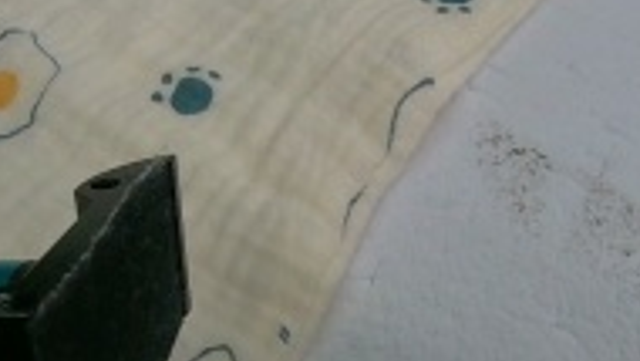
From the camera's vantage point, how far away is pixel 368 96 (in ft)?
0.582

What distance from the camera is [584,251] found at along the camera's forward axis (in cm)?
15.2

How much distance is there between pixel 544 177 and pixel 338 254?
5.1cm

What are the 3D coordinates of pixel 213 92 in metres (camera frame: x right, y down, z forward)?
(-0.025, -0.021, 0.177)

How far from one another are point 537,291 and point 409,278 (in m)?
0.026

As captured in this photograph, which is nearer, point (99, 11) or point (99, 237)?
point (99, 237)

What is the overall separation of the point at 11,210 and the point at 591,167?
0.127 m

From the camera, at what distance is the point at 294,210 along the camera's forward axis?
157 mm

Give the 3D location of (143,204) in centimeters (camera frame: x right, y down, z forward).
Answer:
(-2.2, 0.3, 9.2)

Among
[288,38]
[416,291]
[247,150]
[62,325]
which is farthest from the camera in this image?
[288,38]

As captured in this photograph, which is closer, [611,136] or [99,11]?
[611,136]

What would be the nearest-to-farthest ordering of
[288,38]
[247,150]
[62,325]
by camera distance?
[62,325] → [247,150] → [288,38]

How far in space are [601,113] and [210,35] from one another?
0.100 metres

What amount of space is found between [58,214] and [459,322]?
0.085 meters

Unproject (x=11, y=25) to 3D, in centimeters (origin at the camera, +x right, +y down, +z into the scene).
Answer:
(-7.7, -3.9, 18.9)

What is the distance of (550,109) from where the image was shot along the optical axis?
0.175m

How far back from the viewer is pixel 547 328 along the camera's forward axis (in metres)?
0.142

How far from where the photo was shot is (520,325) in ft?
0.466

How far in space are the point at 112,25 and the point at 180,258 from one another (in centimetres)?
10.3

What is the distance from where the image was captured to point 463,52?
187mm

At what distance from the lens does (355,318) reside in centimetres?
14.3

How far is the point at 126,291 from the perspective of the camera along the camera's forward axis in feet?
0.280

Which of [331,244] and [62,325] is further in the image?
[331,244]
